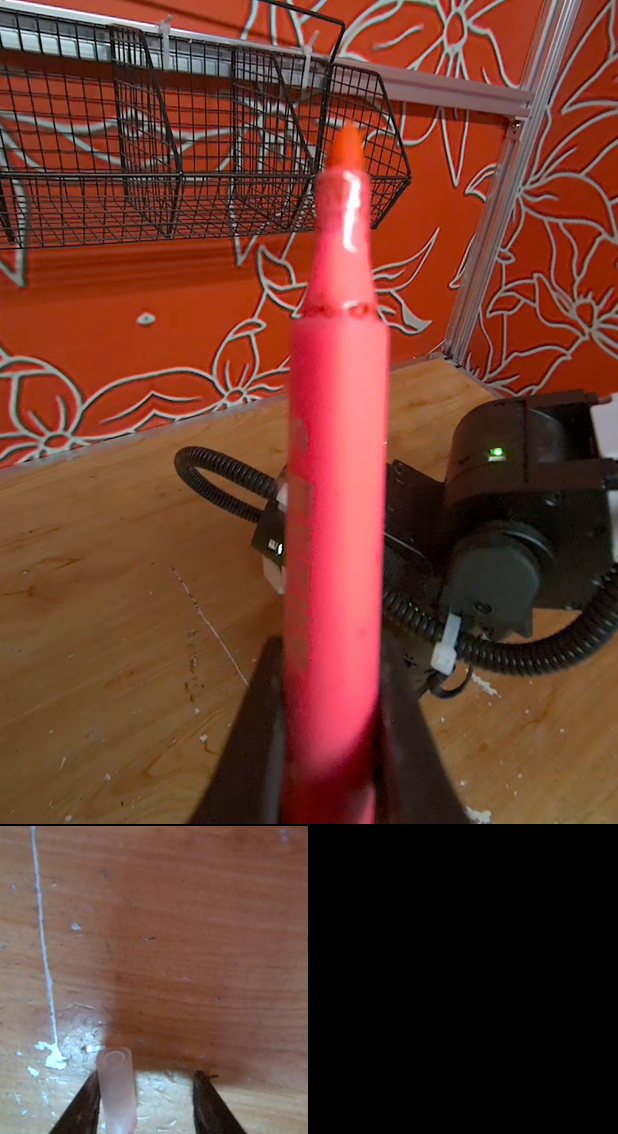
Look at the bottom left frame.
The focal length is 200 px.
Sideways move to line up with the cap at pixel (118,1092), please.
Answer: left 11 mm
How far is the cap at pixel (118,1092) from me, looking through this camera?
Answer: approximately 82 mm
